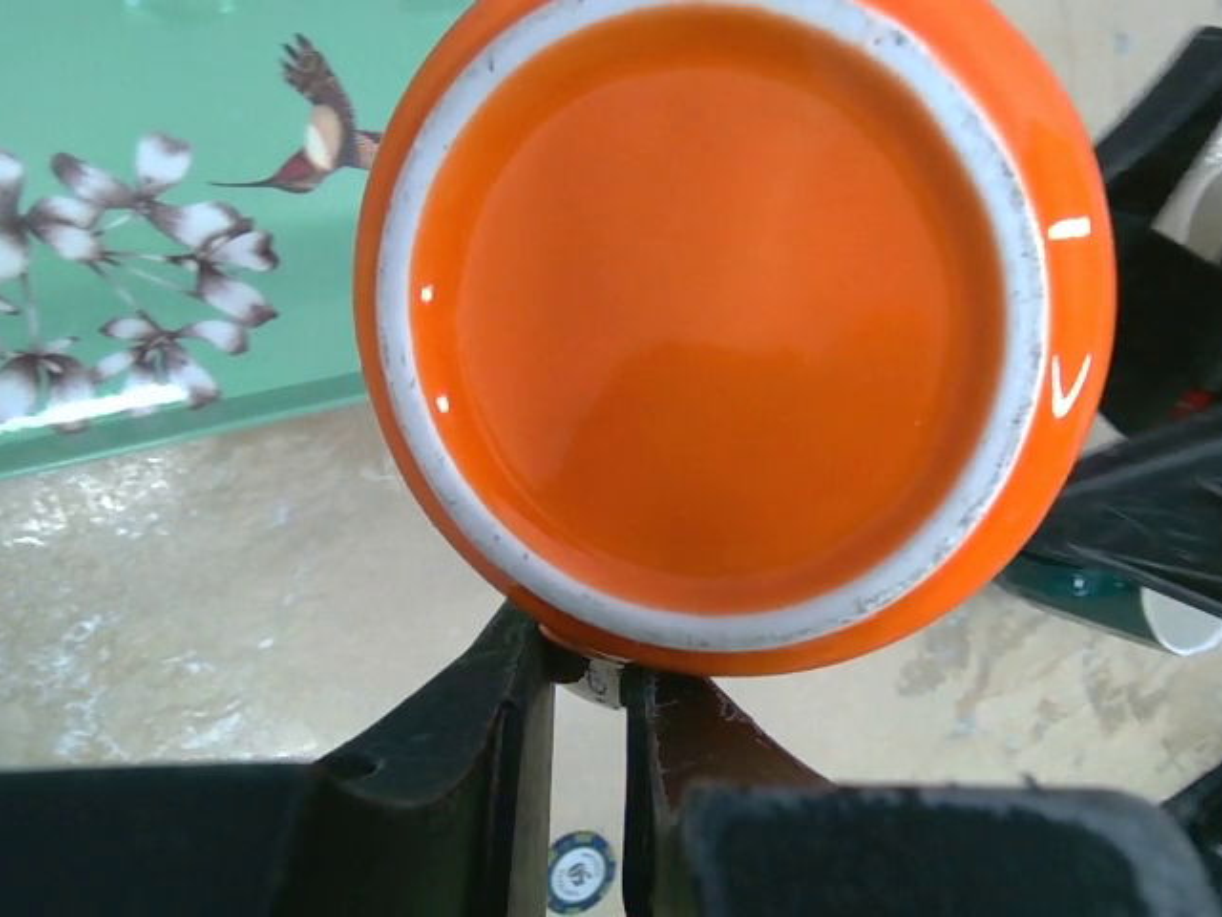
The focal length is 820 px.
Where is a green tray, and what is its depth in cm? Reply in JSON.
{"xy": [81, 306], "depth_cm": 29.0}
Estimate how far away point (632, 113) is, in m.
0.084
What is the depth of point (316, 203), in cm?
32.1
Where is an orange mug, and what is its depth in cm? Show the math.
Position in the image: (734, 253)
Opposite edges: (359, 337), (1110, 337)
Size in the image = 1110 - 359 = 751 px
Actual size ≈ 7.7 cm
Depth = focal length * actual size / size in the image = 820 * 7.7 / 751 = 8.4 cm
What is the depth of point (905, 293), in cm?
8.0
